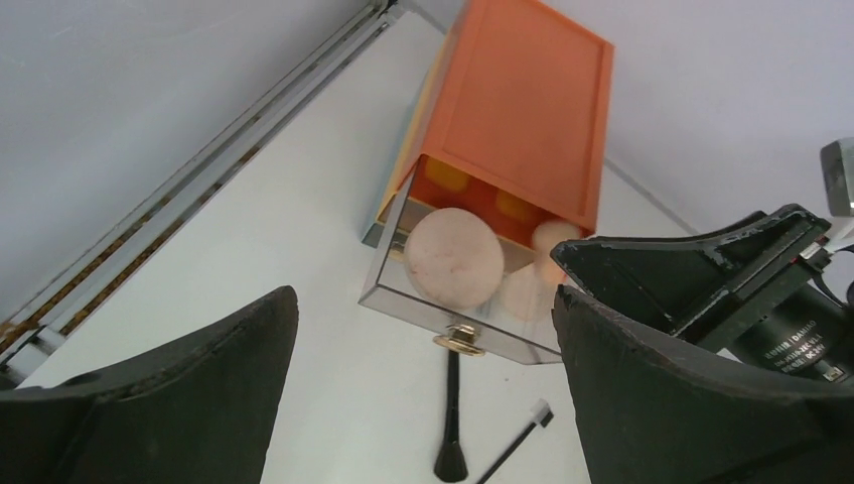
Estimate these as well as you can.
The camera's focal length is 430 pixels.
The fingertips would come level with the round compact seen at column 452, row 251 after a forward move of 15 centimeters.
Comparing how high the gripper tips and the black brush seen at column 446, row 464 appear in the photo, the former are higher.
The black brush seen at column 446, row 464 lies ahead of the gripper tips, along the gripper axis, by 3 centimeters.
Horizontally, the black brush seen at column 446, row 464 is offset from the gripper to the right.
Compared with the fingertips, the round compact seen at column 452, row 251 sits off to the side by 2 centimeters to the right.
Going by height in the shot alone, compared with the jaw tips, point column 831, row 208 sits higher.
